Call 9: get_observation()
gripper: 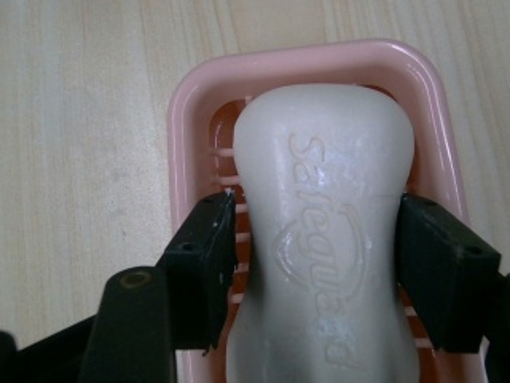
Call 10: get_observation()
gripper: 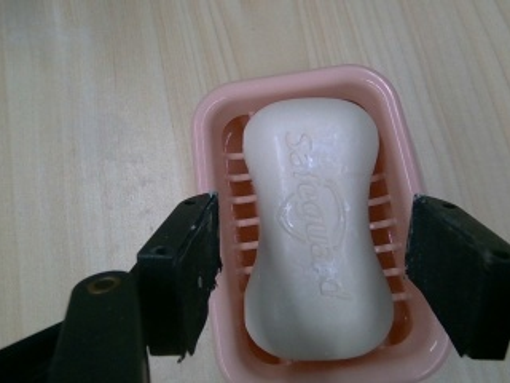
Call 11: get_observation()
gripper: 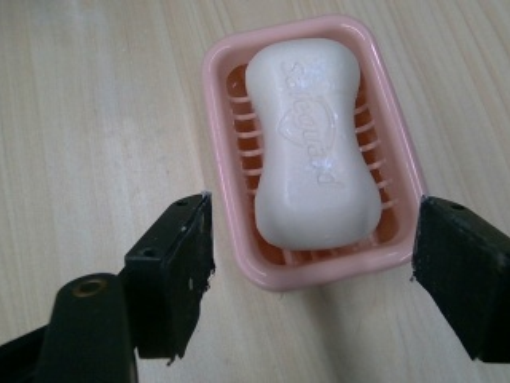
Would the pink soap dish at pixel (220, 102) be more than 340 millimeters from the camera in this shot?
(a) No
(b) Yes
a

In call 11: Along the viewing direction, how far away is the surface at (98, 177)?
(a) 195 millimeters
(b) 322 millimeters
a

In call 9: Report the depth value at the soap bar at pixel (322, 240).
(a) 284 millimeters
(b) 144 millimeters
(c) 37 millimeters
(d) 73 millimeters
d

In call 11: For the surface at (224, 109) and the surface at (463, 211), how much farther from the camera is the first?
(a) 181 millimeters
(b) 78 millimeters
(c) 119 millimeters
b

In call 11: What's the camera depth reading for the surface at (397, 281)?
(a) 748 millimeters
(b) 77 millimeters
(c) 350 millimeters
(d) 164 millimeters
d

